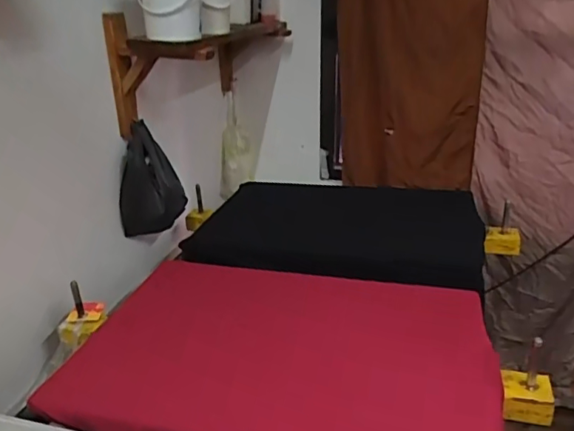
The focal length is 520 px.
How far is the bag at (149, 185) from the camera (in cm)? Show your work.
Endpoints: (139, 119), (158, 233)
Physical size ~ 25.6 cm
Size in pixels = sqrt((158 - 139)**2 + (233 - 119)**2) = 116 px
Distance from the camera = focal length * physical size / size in pixels = 520 * 25.6 / 116 = 114.8 cm
